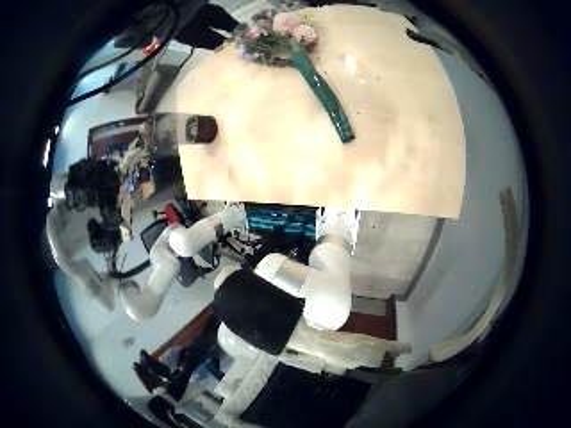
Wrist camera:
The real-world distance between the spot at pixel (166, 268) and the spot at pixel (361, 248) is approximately 137 centimetres.
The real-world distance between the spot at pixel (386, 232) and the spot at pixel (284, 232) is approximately 98 centimetres.
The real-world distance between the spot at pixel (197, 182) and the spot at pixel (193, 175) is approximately 5 centimetres.
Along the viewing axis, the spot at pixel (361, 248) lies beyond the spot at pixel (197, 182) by 48 centimetres.
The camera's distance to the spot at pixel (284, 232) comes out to 55 centimetres.
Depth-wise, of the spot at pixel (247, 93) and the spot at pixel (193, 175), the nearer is the spot at pixel (247, 93).
